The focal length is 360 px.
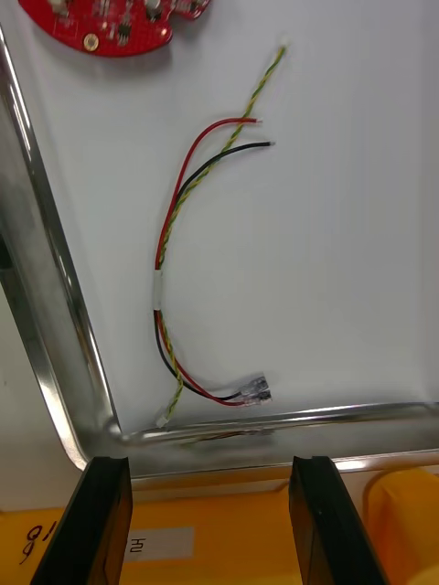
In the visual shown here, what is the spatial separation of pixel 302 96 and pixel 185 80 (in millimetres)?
55

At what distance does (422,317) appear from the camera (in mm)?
203

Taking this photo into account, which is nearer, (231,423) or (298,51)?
(298,51)

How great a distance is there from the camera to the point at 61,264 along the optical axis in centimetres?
19.8

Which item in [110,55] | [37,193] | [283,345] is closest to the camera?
[110,55]

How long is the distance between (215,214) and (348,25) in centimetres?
10.2

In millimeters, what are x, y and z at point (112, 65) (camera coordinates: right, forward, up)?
(-46, 167, 106)

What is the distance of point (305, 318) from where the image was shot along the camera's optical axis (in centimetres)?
20.6

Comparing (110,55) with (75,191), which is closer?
(110,55)

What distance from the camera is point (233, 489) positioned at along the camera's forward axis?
24.9 cm

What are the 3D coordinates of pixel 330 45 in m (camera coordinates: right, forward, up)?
(0.054, 0.161, 0.112)

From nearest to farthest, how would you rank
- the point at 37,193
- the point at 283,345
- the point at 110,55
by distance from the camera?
the point at 110,55, the point at 37,193, the point at 283,345

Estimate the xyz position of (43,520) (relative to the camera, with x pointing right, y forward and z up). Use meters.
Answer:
(-0.120, 0.256, -0.164)

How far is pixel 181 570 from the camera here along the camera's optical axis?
7.88 inches

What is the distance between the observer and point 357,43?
16.1cm

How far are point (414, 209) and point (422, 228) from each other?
0.43 inches

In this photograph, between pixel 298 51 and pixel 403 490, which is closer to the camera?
pixel 298 51

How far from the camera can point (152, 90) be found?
0.17m

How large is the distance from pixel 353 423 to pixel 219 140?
0.18 metres

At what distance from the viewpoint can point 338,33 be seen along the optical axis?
16.0 centimetres

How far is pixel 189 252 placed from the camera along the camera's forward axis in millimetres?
196

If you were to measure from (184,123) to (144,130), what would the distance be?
2.0cm

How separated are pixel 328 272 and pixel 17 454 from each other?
0.24m
